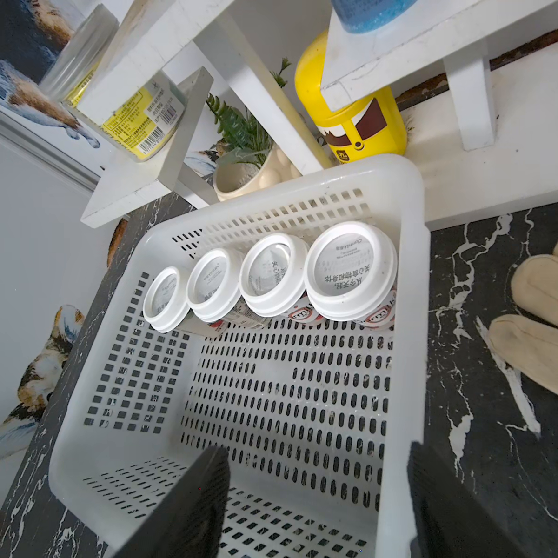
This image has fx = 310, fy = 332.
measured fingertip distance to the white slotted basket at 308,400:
20.2 cm
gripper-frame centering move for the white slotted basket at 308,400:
1.0 cm to the left, 13.3 cm down
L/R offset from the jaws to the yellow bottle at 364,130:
4.0 cm to the right
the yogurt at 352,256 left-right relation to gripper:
right
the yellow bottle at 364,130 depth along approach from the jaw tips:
24.9 cm
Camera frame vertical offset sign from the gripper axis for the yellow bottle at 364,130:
up
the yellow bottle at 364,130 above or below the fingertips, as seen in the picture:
above
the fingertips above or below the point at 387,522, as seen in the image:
above
